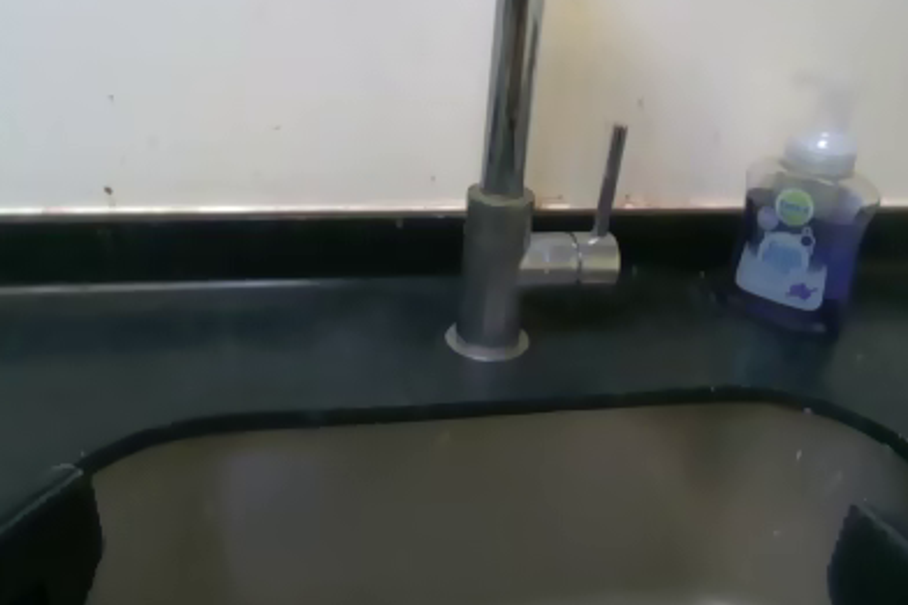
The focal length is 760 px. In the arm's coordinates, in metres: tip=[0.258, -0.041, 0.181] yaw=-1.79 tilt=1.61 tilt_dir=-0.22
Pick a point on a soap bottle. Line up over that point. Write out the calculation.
Soap bottle: pixel (804, 237)
Going straight down, the gripper lands: below the picture
Gap right in the picture ≈ 0.207 m
Gap up in the picture ≈ 0.364 m
Picture right, in the arm's axes = (cos(yaw), sin(yaw)) = (cos(-1.79), sin(-1.79)) = (-0.217, -0.976)
Picture up, in the arm's axes = (-sin(yaw), cos(yaw)) = (0.976, -0.217)
Move = gap right * picture right + gap up * picture up = 0.207 * (-0.217, -0.976) + 0.364 * (0.976, -0.217) = (0.310, -0.281) m
New position = tip + move = (0.258, -0.041) + (0.310, -0.281) = (0.568, -0.322) m
Length of the move = sqrt(0.310^2 + (-0.281)^2) = 0.418 m
Lined up before moving (within 0.02 m)? 0.418 >= 0.02, so no
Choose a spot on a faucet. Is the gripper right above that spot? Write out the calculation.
Faucet: pixel (515, 114)
Going straight down, the gripper lands: below the picture
Gap right in the picture ≈ 0.019 m
Gap up in the picture ≈ 0.318 m
Picture right, in the arm's axes = (cos(yaw), sin(yaw)) = (cos(-1.79), sin(-1.79)) = (-0.217, -0.976)
Picture up, in the arm's axes = (-sin(yaw), cos(yaw)) = (0.976, -0.217)
Move = gap right * picture right + gap up * picture up = 0.019 * (-0.217, -0.976) + 0.318 * (0.976, -0.217) = (0.306, -0.088) m
New position = tip + move = (0.258, -0.041) + (0.306, -0.088) = (0.564, -0.129) m
Length of the move = sqrt(0.306^2 + (-0.088)^2) = 0.318 m
Lined up (within 0.02 m)? 0.318 >= 0.02, so no
